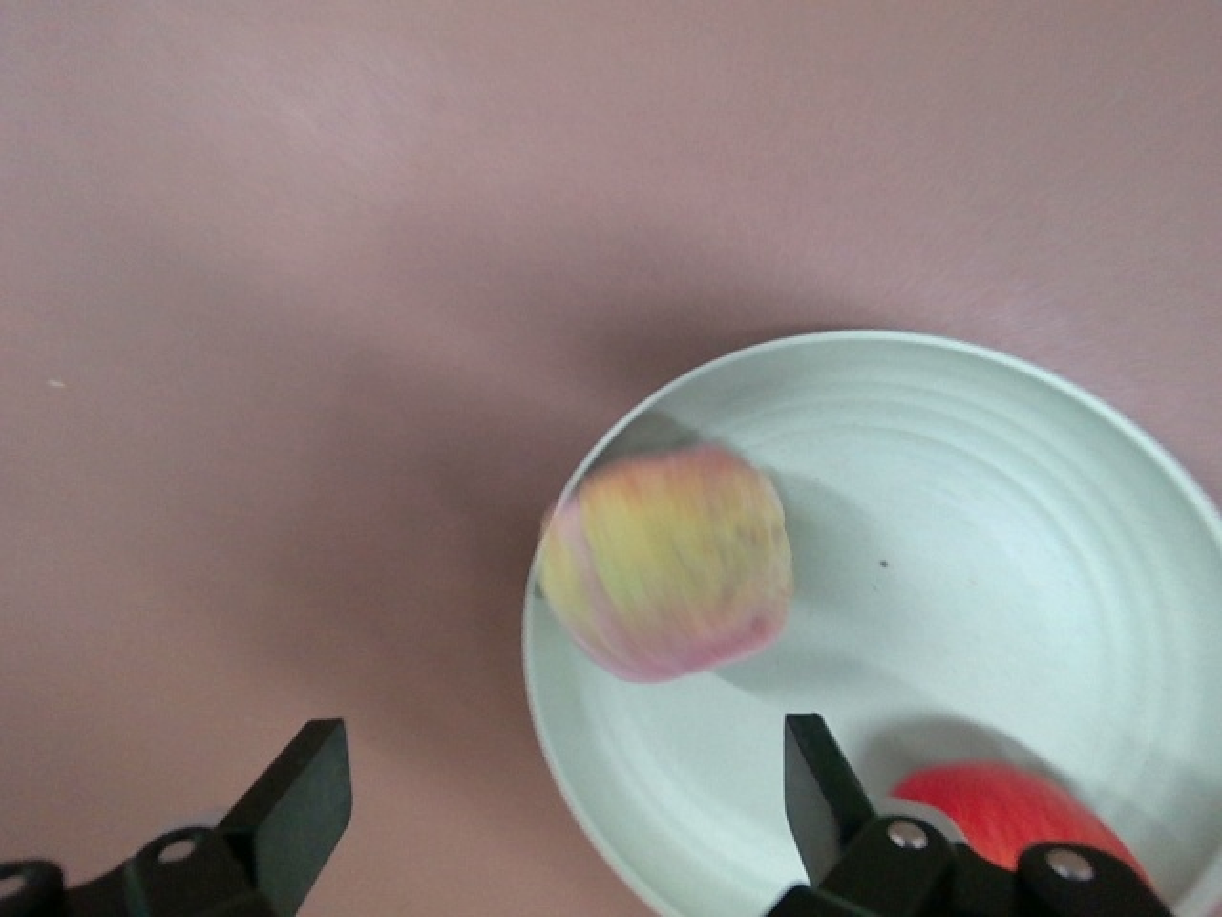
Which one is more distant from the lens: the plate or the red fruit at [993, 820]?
The plate.
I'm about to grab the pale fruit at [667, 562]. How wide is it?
About 8.0 centimetres.
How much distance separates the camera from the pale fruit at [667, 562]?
About 21.4 centimetres.
